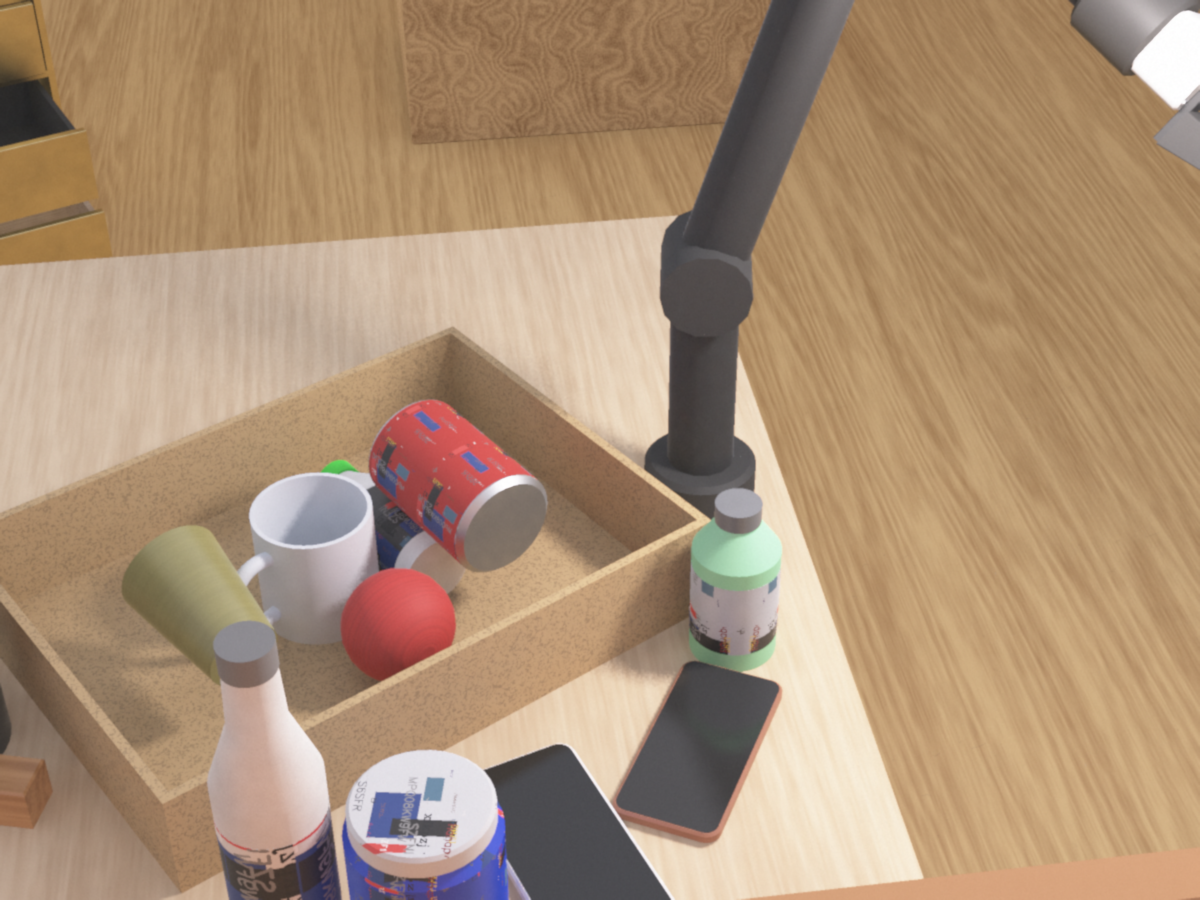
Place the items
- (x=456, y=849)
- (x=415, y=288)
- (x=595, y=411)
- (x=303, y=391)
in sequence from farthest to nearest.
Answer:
1. (x=415, y=288)
2. (x=595, y=411)
3. (x=303, y=391)
4. (x=456, y=849)

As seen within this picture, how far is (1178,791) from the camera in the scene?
6.432ft

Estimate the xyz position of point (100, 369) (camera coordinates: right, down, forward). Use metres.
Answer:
(-0.403, -0.065, 1.514)

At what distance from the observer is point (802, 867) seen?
3.592ft

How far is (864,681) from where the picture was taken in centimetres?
209.5

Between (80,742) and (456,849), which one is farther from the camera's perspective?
(80,742)

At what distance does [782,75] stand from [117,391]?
2.053ft

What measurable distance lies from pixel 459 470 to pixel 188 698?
227 mm

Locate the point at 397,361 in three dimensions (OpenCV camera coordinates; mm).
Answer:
(-151, -66, 1396)

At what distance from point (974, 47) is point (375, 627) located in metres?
2.54

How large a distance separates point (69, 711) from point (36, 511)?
0.576 feet

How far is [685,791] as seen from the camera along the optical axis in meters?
1.13

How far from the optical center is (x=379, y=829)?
0.96 m

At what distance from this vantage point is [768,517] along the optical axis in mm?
1356

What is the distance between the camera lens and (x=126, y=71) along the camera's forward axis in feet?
11.03

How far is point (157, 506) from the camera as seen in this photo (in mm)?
1318

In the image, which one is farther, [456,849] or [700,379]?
[700,379]
